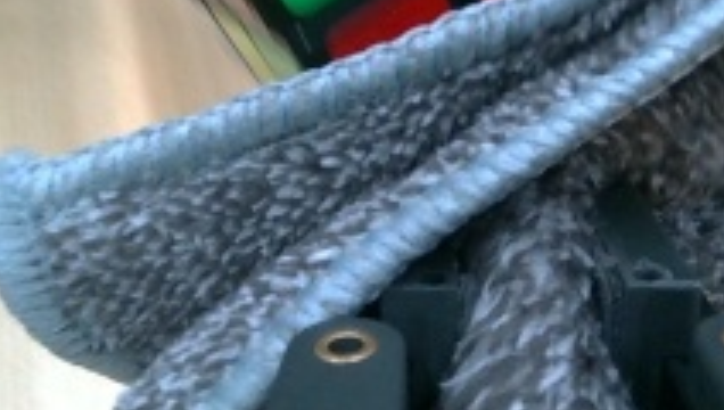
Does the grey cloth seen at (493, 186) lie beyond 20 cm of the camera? nope
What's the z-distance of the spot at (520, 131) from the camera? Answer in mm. approximately 79 mm
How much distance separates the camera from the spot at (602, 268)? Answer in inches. approximately 2.9 in
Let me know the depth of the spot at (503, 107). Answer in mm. approximately 82 mm
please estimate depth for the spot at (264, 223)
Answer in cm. approximately 8.5 cm
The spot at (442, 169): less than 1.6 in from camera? nope
